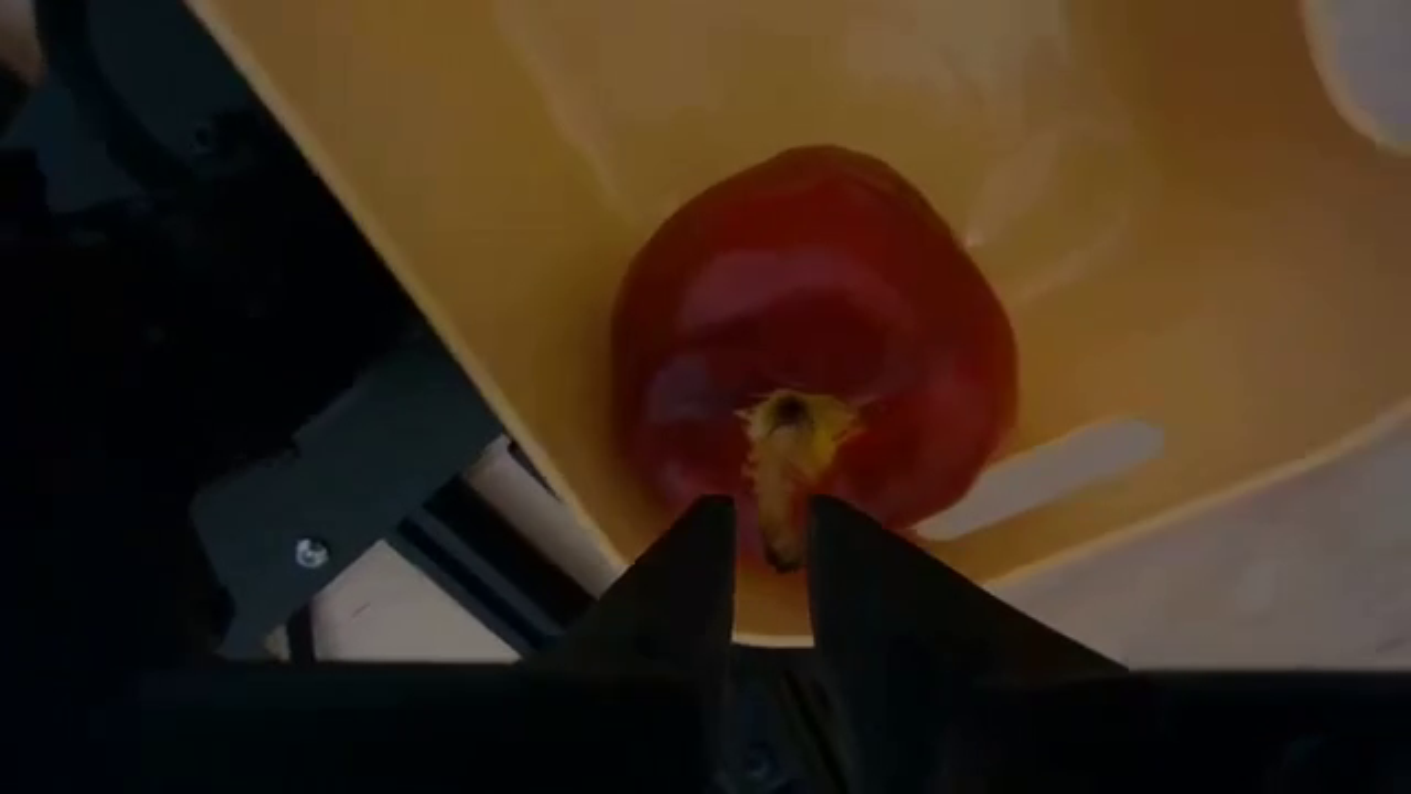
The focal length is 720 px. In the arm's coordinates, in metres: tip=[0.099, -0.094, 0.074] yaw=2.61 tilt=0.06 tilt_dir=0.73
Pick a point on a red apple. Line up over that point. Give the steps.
Red apple: at (812, 331)
Spot straight below the gripper: (772, 493)
Offset right in the image ≈ 0.006 m
Offset up in the image ≈ 0.028 m
Image right, in the arm's axes = (cos(yaw), sin(yaw)) = (cos(2.61), sin(2.61)) = (-0.862, 0.507)
Image up, in the arm's axes = (-sin(yaw), cos(yaw)) = (-0.507, -0.862)
Move = offset right · image right + offset up · image up = 0.006 · (-0.862, 0.507) + 0.028 · (-0.507, -0.862) = (-0.019, -0.021) m
New position = tip + move = (0.099, -0.094) + (-0.019, -0.021) = (0.080, -0.115) m
Distance to move = √((-0.019)² + (-0.021)²) = 0.028 m
Lined up before the move (within 0.02 m)? 0.028 ≥ 0.02, so no
